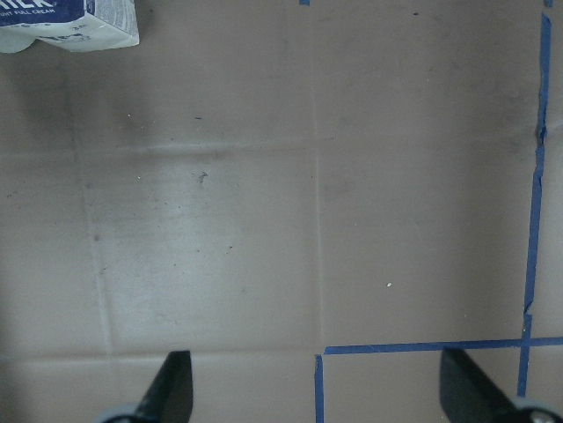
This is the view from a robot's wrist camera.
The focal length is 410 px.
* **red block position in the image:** not visible
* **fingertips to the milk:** 309 millimeters
